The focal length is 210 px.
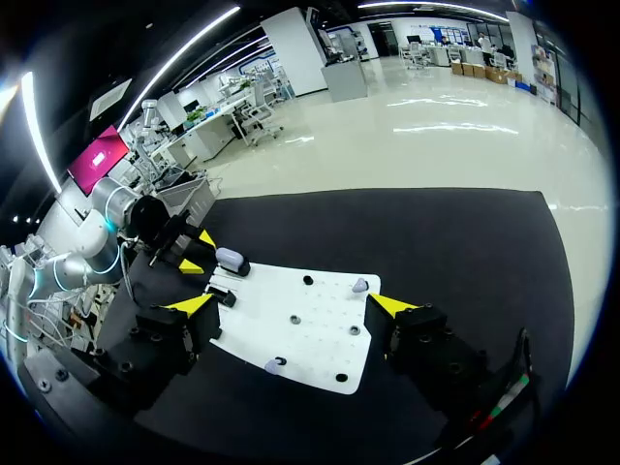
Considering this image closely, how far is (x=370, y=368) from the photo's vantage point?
182 millimetres

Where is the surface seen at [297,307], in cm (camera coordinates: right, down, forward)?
(-0.1, 11.2, 26.6)

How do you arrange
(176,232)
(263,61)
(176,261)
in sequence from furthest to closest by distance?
(263,61) > (176,232) > (176,261)

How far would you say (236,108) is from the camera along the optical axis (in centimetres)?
301.4

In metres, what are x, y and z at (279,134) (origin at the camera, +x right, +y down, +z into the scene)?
(-0.303, -1.468, 3.034)

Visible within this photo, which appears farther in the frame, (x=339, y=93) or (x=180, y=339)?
(x=339, y=93)

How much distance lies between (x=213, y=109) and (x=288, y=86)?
2008 millimetres

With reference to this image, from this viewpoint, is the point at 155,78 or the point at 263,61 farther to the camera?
the point at 263,61

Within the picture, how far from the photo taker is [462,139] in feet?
4.70

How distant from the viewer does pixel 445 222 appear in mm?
266

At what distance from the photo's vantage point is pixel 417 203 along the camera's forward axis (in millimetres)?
311

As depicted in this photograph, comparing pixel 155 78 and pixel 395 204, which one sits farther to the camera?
pixel 155 78

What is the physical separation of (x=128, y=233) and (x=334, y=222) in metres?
0.40

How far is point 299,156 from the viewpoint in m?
2.26

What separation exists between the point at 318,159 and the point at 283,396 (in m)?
2.09

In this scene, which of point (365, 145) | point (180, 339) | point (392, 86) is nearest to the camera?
point (180, 339)

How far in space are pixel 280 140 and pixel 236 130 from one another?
1339 mm

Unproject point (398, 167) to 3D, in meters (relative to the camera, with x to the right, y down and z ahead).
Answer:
(0.837, -0.495, 1.523)

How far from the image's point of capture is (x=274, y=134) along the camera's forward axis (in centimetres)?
305.2

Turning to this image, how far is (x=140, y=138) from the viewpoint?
1.89 metres

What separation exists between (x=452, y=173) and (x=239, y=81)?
15.390 feet

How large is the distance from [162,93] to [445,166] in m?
7.27

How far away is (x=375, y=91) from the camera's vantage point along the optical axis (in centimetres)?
314.6
